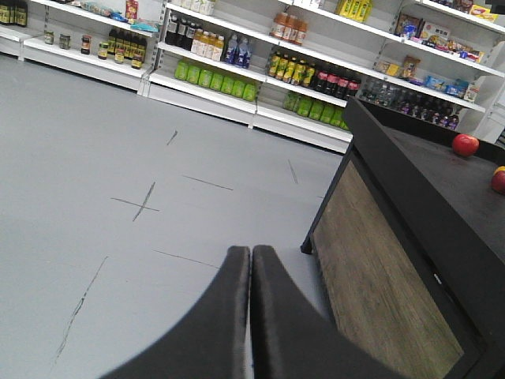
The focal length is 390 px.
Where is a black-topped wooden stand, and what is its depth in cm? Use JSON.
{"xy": [405, 237], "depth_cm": 97.2}
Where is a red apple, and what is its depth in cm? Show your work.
Location: (465, 145)
Opposite edges: (465, 134), (465, 156)
Size in pixels = 156 - 134 = 22 px
Physical size: about 7.2 cm
Distance = focal length * physical size / size in pixels = 390 * 7.2 / 22 = 127.6 cm
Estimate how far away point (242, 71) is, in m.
3.230
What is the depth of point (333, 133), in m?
3.404
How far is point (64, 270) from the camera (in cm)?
135.2
